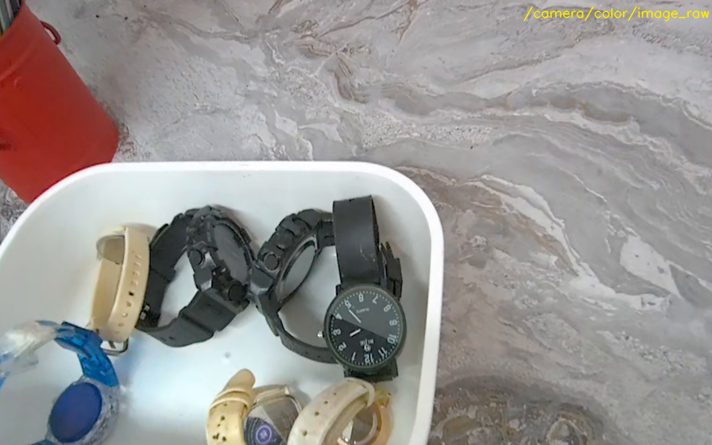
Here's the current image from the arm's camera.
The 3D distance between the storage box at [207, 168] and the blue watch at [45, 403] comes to 15.1 centimeters.
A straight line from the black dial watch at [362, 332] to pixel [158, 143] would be 25.9 centimeters long.
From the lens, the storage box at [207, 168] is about 30.9 centimeters away.
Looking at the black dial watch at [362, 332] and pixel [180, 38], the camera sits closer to the black dial watch at [362, 332].
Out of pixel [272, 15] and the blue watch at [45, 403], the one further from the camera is pixel [272, 15].
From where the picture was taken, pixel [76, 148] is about 39.1 centimeters away.
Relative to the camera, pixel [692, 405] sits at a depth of 24.2 centimeters.
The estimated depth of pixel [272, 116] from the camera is 41.4 centimeters.
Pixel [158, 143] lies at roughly 42.4 centimeters from the camera.
